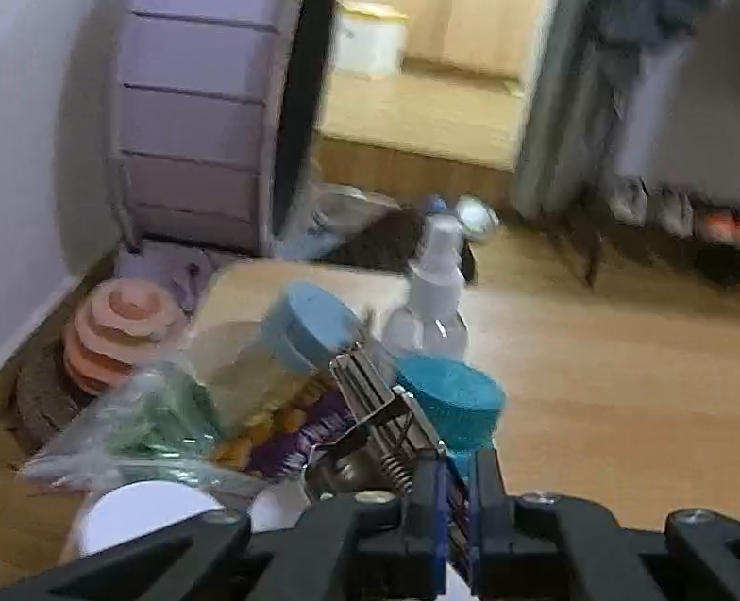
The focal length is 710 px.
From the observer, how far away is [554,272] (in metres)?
1.937

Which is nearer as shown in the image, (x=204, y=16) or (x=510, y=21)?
(x=204, y=16)

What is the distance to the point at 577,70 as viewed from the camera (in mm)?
1920

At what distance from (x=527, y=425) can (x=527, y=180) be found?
178.5 centimetres

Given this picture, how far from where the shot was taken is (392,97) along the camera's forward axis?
9.420 ft

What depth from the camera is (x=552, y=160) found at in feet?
6.699

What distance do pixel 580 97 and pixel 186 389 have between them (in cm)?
191.2

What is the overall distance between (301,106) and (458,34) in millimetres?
1989

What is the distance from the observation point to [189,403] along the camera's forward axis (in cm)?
23.7

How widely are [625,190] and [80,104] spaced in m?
1.473

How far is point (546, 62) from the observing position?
198.7cm

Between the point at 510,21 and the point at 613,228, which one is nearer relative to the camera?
the point at 613,228

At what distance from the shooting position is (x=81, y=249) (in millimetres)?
1345

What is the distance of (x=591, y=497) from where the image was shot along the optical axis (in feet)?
1.164

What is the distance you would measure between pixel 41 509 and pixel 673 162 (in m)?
1.995

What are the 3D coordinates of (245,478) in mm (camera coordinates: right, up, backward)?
(-41, -57, -220)

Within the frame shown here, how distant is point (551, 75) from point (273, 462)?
196.2 cm

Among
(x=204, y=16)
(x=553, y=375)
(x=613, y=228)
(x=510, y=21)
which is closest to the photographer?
(x=553, y=375)

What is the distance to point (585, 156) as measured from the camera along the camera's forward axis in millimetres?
1992

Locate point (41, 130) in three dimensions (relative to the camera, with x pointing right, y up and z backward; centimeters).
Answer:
(-55.9, 28.0, -106.7)

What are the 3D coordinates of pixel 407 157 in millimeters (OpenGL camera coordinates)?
(115, 458, -2217)

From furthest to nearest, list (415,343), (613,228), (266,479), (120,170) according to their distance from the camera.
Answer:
(613,228), (120,170), (415,343), (266,479)

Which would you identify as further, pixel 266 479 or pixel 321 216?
pixel 321 216
